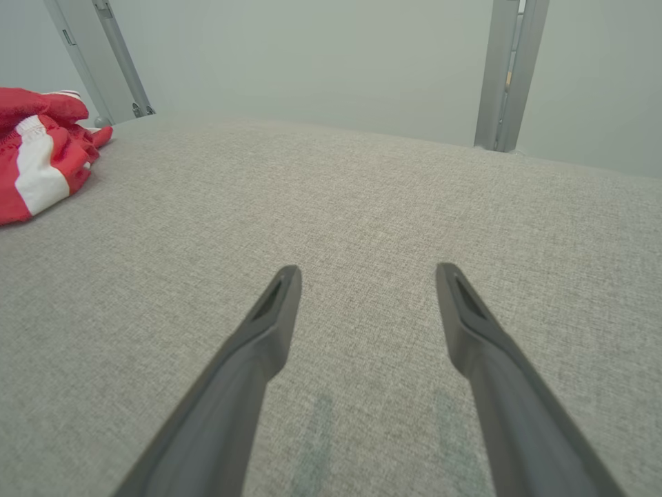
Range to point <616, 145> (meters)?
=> Around 0.488 meters.
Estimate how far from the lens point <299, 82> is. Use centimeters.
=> It's roughly 73.2 centimeters from the lens.
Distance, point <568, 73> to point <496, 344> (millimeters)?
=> About 582 millimeters.
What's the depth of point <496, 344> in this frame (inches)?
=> The depth is 2.9 inches.
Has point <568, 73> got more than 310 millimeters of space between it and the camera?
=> Yes
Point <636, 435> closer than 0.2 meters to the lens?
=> Yes
